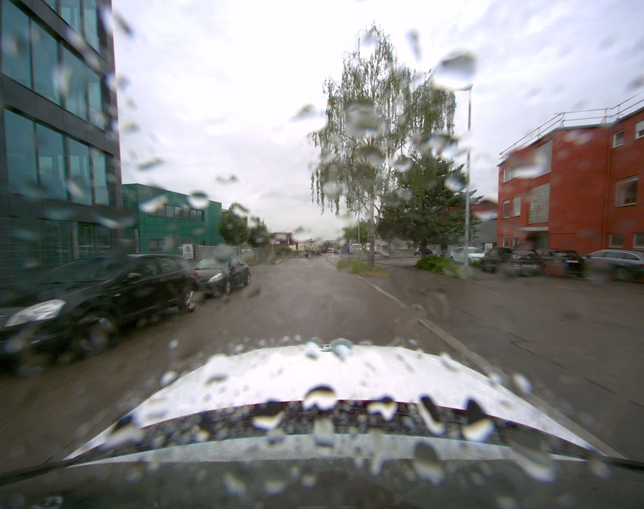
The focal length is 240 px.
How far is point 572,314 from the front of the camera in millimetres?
5189

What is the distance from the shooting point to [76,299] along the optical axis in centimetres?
354

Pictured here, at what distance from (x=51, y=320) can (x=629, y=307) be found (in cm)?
1111

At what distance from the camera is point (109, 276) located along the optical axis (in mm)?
5510

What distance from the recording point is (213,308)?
22.6 ft

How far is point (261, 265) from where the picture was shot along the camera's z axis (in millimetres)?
27899

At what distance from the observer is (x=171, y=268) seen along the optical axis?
6.22 metres

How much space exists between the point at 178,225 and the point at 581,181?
3802 cm

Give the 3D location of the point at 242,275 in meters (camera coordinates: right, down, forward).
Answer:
(-3.56, 0.96, 10.19)

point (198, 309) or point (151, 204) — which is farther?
point (151, 204)

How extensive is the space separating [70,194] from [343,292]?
13.7 meters

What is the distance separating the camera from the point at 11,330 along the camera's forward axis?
3.16m

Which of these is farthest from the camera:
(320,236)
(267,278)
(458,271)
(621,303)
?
(320,236)

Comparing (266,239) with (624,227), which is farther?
(266,239)

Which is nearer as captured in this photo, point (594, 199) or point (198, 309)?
point (198, 309)

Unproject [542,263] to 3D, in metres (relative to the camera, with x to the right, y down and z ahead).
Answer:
(10.94, 0.54, 12.20)

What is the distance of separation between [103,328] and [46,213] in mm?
10644

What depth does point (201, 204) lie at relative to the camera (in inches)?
1317

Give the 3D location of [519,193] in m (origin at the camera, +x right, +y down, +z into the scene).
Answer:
(16.60, -5.02, 20.71)

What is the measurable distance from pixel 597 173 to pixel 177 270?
2465 centimetres

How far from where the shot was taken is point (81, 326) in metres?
3.58

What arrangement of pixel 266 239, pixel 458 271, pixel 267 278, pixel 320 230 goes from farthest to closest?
1. pixel 320 230
2. pixel 266 239
3. pixel 267 278
4. pixel 458 271

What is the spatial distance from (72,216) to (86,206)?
872 mm
